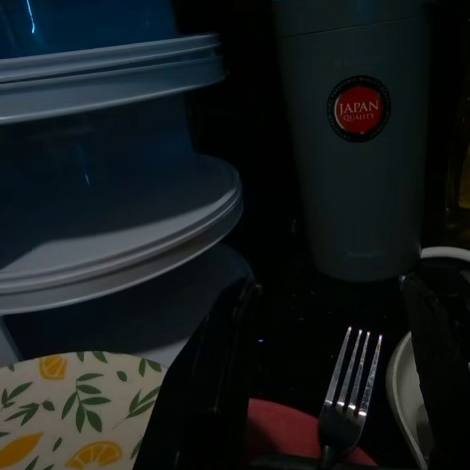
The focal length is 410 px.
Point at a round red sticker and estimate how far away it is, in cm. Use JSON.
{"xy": [359, 100], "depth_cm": 28.2}
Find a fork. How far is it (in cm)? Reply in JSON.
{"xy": [341, 419], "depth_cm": 21.3}
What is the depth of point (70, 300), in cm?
22.6
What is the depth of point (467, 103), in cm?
37.1
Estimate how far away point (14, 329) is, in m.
0.239
